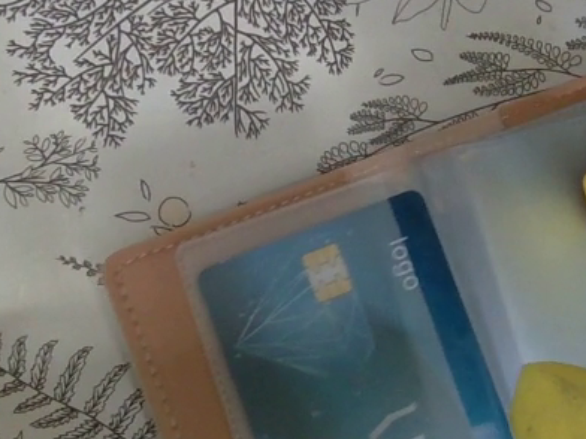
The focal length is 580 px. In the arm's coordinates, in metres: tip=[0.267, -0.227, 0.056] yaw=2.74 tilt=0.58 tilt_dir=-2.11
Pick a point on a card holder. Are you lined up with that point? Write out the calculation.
Card holder: pixel (154, 394)
Where the gripper would land: (204, 357)
Gap right in the picture ≈ -0.011 m
Gap up in the picture ≈ -0.008 m
Picture right, in the arm's axes = (cos(yaw), sin(yaw)) = (cos(2.74), sin(2.74)) = (-0.920, 0.391)
Picture up, in the arm's axes = (-sin(yaw), cos(yaw)) = (-0.391, -0.920)
Move = gap right × picture right + gap up × picture up = -0.011 × (-0.920, 0.391) + (-0.008) × (-0.391, -0.920) = (0.013, 0.003) m
New position = tip + move = (0.267, -0.227) + (0.013, 0.003) = (0.280, -0.224) m
Length of the move = √(0.013² + 0.003²) = 0.013 m
Lined up (within 0.02 m)? 0.013 < 0.02, so yes
